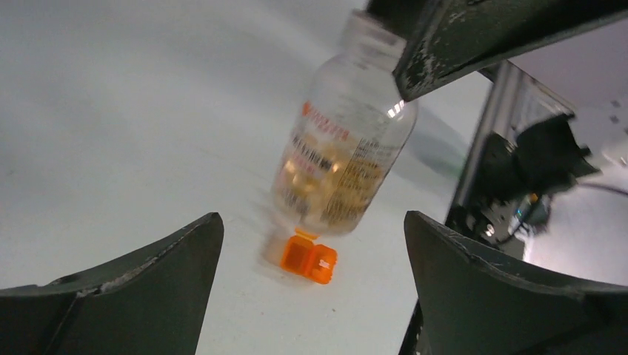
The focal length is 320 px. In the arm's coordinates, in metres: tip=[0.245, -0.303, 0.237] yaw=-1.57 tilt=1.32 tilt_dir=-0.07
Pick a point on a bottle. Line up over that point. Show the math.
Bottle: at (356, 120)
Spot straight below the gripper: (312, 218)
Gap right in the image ≈ 0.006 m
Gap up in the image ≈ 0.027 m
Image right, in the arm's axes = (cos(yaw), sin(yaw)) = (cos(-1.57), sin(-1.57)) = (0.001, -1.000)
Image up, in the arm's axes = (-sin(yaw), cos(yaw)) = (1.000, 0.001)
Move = gap right × image right + gap up × image up = 0.006 × (0.001, -1.000) + 0.027 × (1.000, 0.001) = (0.027, -0.006) m
New position = tip + move = (0.245, -0.303) + (0.027, -0.006) = (0.272, -0.309) m
Length of the move = √(0.027² + (-0.006)²) = 0.028 m
Already lined up (within 0.02 m)? 0.028 ≥ 0.02, so no
